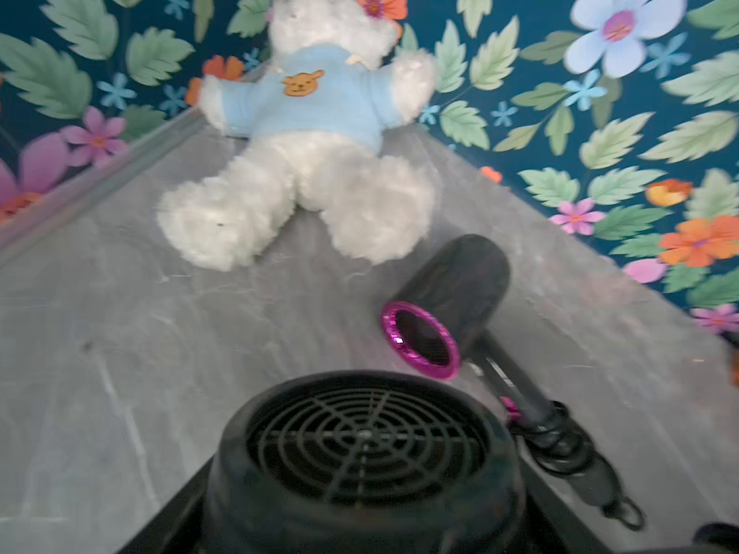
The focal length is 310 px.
camera-to-pixel (542, 340) distance (inches): 13.9
camera range to pixel (313, 154) (inches): 9.9
pixel (542, 340) to pixel (564, 172) straight line (inches): 8.4
camera range to pixel (251, 243) (inches): 9.3
lens-to-pixel (564, 172) distance (inches): 16.1
